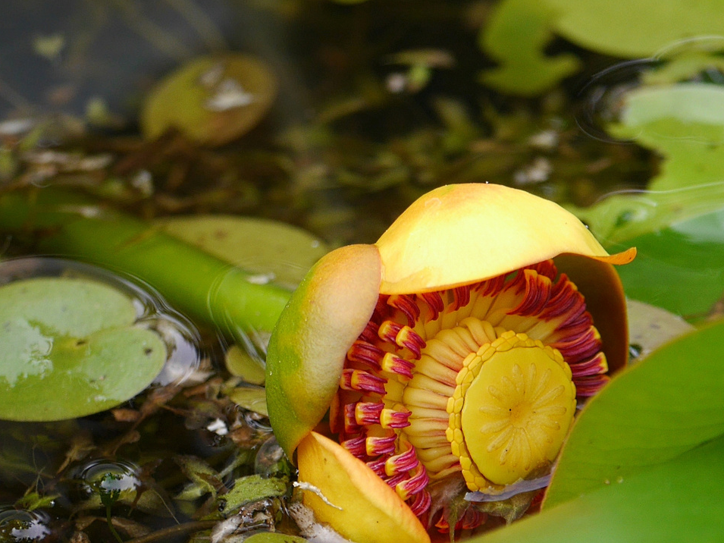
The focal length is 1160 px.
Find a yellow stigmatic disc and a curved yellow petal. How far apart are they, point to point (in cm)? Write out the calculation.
Yellow stigmatic disc: pixel (509, 411), depth ≈ 9.8 cm
Curved yellow petal: pixel (477, 238), depth ≈ 8.9 cm
Offset in the image plane ≈ 1.4 cm
Depth offset = 9.8 - 8.9 = 0.9 cm
Distance = sqrt(offset in the image plane^2 + depth offset^2) = sqrt(1.4^2 + 0.9^2) = 1.7 cm
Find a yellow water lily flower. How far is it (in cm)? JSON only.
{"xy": [443, 360], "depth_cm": 9.8}
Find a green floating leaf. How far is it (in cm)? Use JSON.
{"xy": [42, 352], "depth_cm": 12.4}
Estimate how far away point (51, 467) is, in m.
0.117
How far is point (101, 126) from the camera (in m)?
0.170
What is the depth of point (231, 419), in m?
0.121
